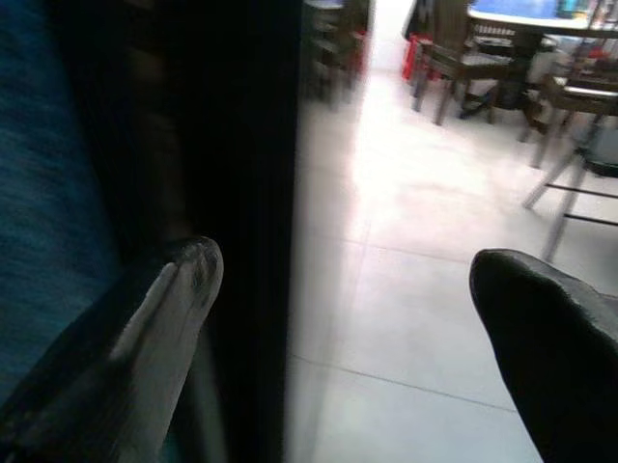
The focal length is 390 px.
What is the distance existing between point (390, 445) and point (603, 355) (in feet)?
2.978

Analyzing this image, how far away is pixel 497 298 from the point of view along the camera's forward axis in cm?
9.1

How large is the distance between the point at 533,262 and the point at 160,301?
76mm

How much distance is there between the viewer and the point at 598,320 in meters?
0.062

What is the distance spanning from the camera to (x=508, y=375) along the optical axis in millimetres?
87

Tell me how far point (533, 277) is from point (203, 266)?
70mm

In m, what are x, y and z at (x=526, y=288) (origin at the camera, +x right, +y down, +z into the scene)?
(0.045, 0.012, 0.080)

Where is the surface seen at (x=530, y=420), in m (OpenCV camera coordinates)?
(0.045, 0.038, 0.079)

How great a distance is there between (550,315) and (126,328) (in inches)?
2.92

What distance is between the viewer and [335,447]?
834mm

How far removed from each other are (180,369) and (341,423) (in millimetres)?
895

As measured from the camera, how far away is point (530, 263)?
0.083 m

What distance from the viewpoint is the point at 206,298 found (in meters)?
0.092

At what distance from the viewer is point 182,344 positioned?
0.076 metres

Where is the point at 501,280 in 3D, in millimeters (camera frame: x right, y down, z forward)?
(44, 12, 89)

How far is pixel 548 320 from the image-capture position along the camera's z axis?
7.3 cm

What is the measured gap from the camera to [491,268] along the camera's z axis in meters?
0.093
